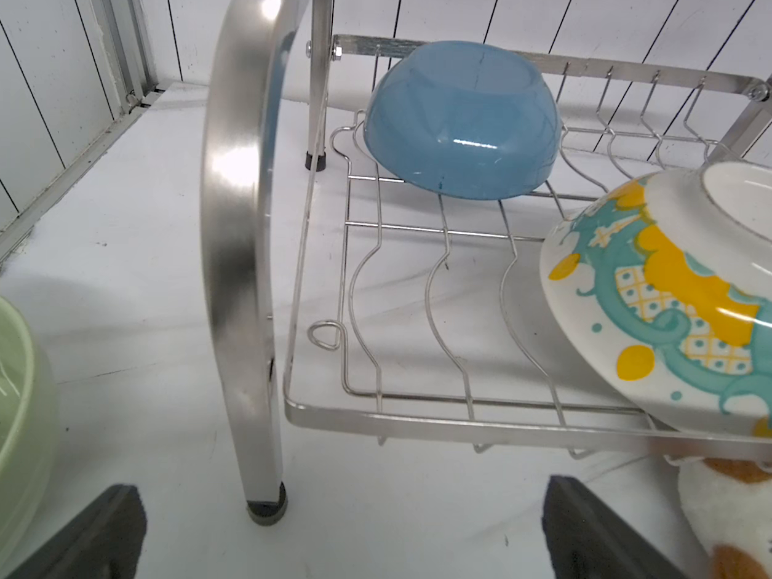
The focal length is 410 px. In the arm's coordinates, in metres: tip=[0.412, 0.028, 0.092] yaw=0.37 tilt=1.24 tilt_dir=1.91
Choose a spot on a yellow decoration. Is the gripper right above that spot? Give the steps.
Yellow decoration: pixel (635, 360)
Going straight down, the gripper lands at: (308, 566)
Offset right in the image ≈ 0.116 m
Offset up in the image ≈ 0.052 m
Image right, in the arm's axes = (cos(yaw), sin(yaw)) = (cos(0.37), sin(0.37)) = (0.932, 0.362)
Image up, in the arm's axes = (-sin(yaw), cos(yaw)) = (-0.362, 0.932)
Move = offset right · image right + offset up · image up = 0.116 · (0.932, 0.362) + 0.052 · (-0.362, 0.932) = (0.089, 0.090) m
Goal = tip + move = (0.412, 0.028) + (0.089, 0.090) = (0.501, 0.118) m
Distance to move = √(0.089² + 0.090²) = 0.127 m
Lined up (within 0.02 m)? 0.127 ≥ 0.02, so no
